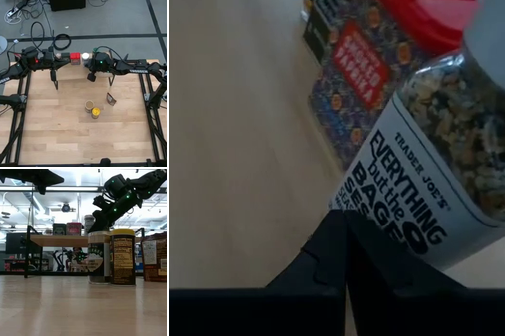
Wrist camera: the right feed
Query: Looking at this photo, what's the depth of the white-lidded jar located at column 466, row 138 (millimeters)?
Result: 73 mm.
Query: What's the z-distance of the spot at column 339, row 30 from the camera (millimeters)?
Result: 143 mm.
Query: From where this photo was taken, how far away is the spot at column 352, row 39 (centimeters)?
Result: 13.5 cm.
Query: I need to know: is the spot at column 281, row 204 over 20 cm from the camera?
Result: Nope.
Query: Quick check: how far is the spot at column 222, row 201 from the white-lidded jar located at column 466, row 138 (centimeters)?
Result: 9.5 cm.
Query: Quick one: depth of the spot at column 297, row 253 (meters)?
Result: 0.124 m.
